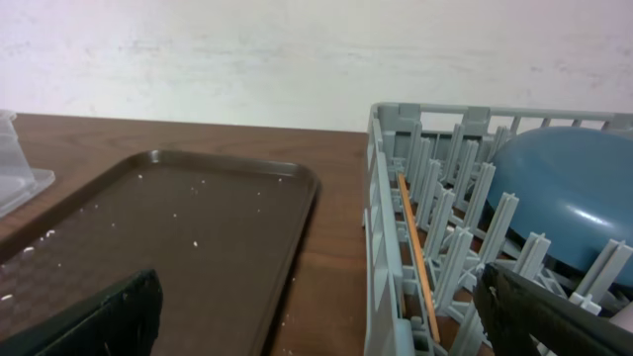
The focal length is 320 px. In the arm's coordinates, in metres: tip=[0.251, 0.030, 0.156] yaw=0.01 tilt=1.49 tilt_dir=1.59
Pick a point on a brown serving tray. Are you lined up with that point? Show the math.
Brown serving tray: pixel (194, 216)
Spot straight below the gripper: below the picture
Offset right in the picture ≈ -0.149 m
Offset up in the picture ≈ 0.247 m
Picture right, in the arm's axes = (cos(yaw), sin(yaw)) = (cos(0.01), sin(0.01)) = (1.000, 0.010)
Picture up, in the arm's axes = (-sin(yaw), cos(yaw)) = (-0.010, 1.000)
Move = offset right × picture right + offset up × picture up = -0.149 × (1.000, 0.010) + 0.247 × (-0.010, 1.000) = (-0.151, 0.246) m
Target = tip + move = (0.251, 0.030) + (-0.151, 0.246) = (0.100, 0.276) m
Distance to move = √((-0.151)² + 0.246²) = 0.289 m
Lined up (within 0.02 m)? 0.289 ≥ 0.02, so no
